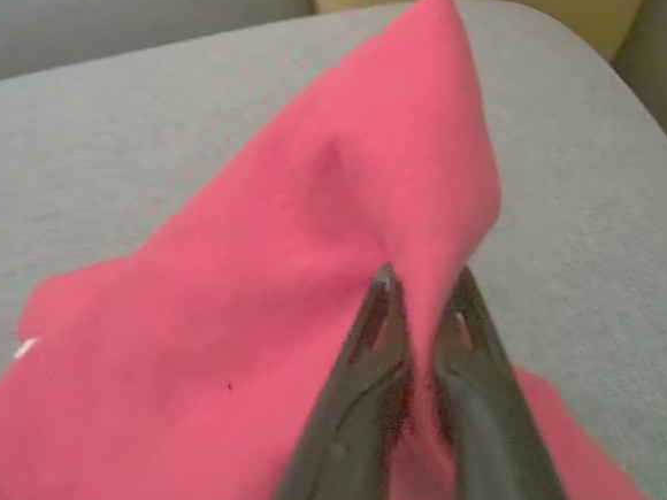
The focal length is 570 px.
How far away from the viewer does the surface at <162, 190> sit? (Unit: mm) 272 mm.
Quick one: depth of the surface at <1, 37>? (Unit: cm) 45.5 cm.
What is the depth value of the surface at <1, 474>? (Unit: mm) 193 mm.
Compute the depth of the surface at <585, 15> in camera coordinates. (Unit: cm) 47.6 cm.
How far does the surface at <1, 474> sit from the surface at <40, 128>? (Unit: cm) 18.0 cm.
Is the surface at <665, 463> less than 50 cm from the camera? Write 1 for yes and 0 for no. 1
